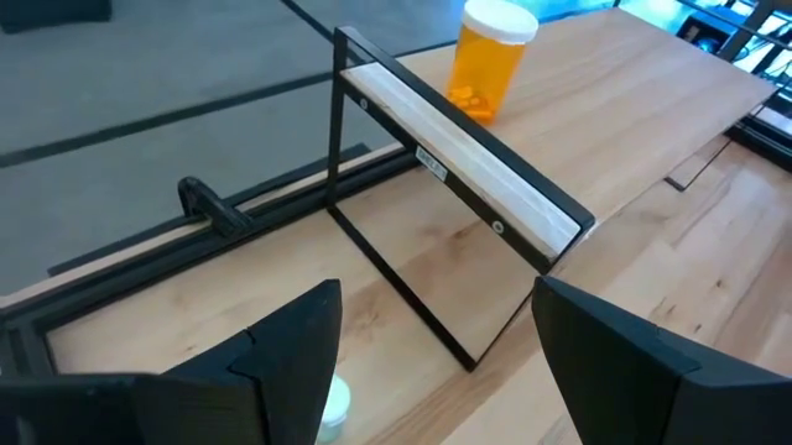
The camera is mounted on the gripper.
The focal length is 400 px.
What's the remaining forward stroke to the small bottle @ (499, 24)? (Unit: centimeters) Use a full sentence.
Counting only the direction the gripper points, the small bottle @ (499, 24) is ahead of the jaw tips by 15.5 centimeters.
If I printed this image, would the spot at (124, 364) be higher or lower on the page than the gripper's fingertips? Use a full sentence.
In the image, the spot at (124, 364) appears lower than the gripper's fingertips.
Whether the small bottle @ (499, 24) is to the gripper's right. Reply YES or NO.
YES
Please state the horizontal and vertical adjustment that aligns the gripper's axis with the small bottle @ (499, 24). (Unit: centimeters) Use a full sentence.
It's 4.5 centimeters right and 8.6 centimeters up in the gripper's frame.
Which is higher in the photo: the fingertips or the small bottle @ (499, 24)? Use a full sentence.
In the photo, the small bottle @ (499, 24) appears higher than the fingertips.
